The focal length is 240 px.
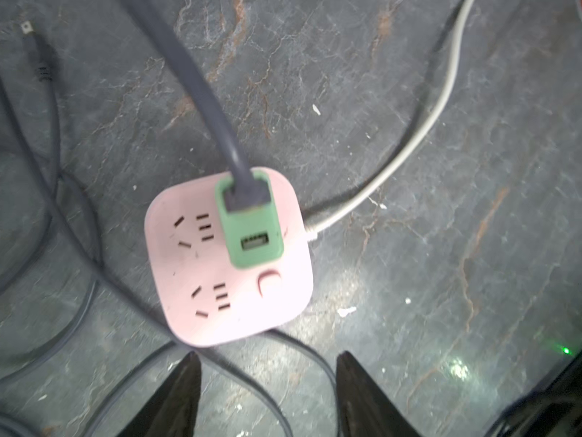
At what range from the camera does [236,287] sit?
0.498 ft

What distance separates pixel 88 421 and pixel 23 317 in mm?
83

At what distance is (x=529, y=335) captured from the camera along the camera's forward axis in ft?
0.801

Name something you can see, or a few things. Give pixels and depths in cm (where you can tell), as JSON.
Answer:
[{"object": "green USB adapter", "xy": [254, 260], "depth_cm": 10.9}, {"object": "pink power strip", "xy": [187, 272], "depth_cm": 14.5}, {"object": "grey cable", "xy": [202, 95]}]

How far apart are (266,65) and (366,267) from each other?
165 millimetres

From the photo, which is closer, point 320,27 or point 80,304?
point 80,304

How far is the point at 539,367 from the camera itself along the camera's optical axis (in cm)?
24.8

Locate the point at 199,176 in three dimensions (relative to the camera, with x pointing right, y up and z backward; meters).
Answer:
(-0.067, 0.029, -0.173)

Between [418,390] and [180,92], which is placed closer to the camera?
[180,92]

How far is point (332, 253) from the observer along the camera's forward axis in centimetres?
19.8

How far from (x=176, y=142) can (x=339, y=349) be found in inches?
7.71

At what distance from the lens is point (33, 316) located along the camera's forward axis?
0.494 feet

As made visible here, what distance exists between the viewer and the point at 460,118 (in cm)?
21.9

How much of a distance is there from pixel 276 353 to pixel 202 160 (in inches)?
5.86

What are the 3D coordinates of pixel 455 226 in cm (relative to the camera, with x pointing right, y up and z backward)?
(14.0, -0.7, -22.2)

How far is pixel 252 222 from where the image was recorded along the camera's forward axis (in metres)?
0.108

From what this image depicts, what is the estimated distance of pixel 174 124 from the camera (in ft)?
0.550

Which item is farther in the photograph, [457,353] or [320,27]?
[457,353]
